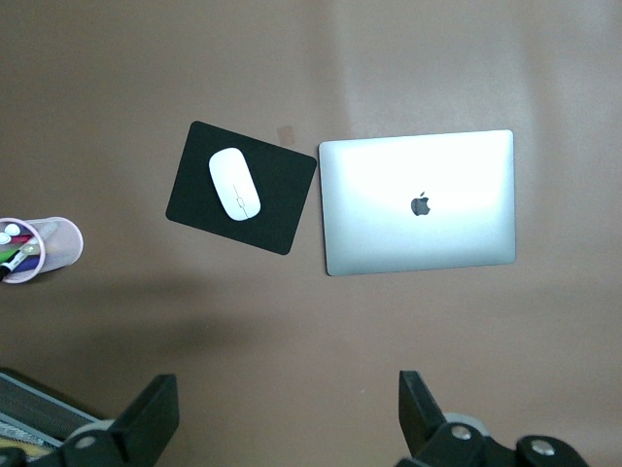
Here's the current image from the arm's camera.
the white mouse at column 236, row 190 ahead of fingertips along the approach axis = 421mm
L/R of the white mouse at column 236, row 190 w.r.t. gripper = left
